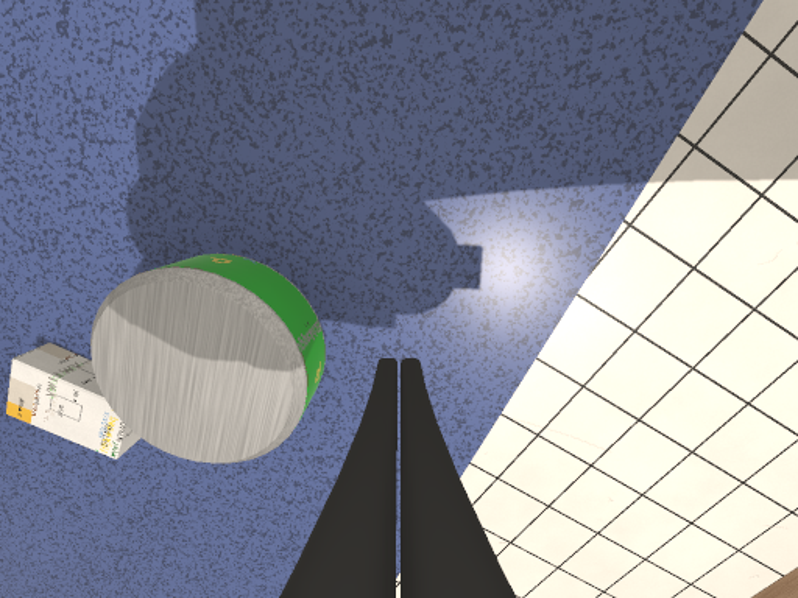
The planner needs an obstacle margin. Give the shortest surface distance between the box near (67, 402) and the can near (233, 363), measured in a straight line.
0.5 inches
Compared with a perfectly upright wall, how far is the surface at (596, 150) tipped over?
90°
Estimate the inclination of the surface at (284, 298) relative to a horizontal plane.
90°
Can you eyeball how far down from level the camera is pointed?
71°
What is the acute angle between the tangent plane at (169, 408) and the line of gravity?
90°
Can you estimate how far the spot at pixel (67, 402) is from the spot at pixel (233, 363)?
4.0 inches
